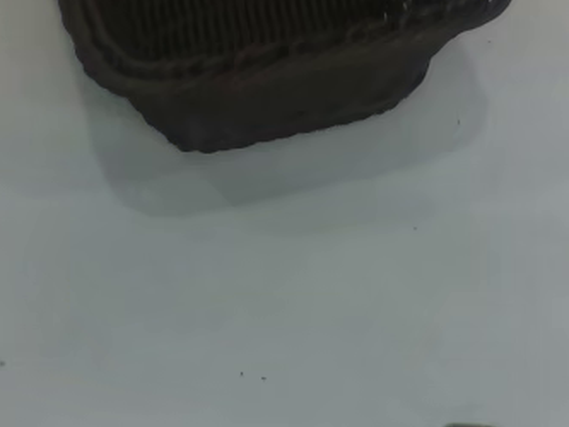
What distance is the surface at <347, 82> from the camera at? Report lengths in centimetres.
Approx. 48.6 centimetres
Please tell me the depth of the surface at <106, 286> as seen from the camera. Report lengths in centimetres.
Approx. 48.3 centimetres
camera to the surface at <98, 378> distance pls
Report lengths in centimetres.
Approx. 45.7 centimetres
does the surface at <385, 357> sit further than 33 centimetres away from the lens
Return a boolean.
True
